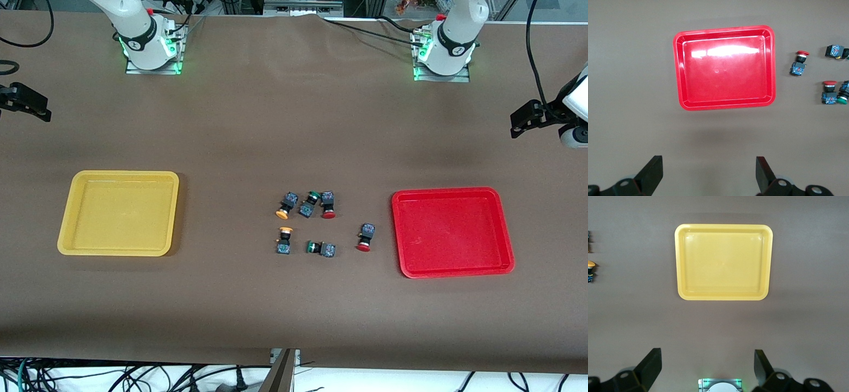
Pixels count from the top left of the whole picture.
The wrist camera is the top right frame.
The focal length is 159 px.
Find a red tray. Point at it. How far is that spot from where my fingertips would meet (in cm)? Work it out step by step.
Where the fingertips would meet: at (709, 159), depth ≈ 16.4 cm
Red tray: at (724, 67), depth ≈ 55.2 cm
Ahead = object depth - fingertip depth = 55.2 - 16.4 = 38.8 cm
Right of the fingertips ≈ 2.8 cm
Down from the fingertips ≈ -17.4 cm
Straight-line distance = √(ahead² + right² + down²) = √(38.8² + 2.8² + (-17.4)²) = 42.6 cm
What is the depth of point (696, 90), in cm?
56.8
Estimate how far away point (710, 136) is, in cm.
59.3
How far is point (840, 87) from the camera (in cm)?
55.2
